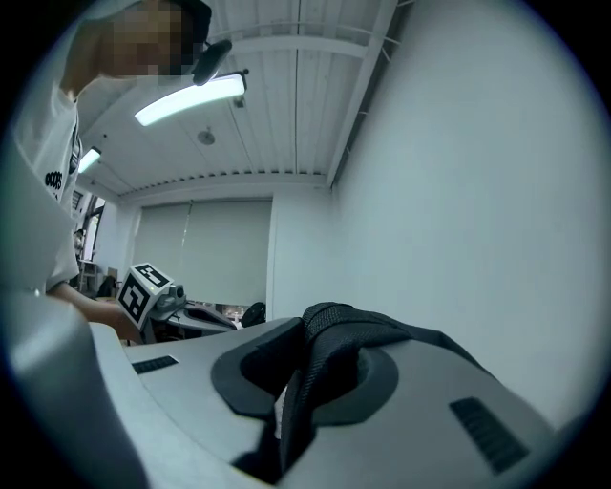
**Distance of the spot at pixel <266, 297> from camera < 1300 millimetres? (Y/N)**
N

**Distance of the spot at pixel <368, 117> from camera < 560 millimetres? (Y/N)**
N

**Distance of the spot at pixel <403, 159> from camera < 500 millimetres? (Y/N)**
N

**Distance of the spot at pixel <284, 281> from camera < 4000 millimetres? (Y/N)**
Y

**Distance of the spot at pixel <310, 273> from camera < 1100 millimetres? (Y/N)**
N

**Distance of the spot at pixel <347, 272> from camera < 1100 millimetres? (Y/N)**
N

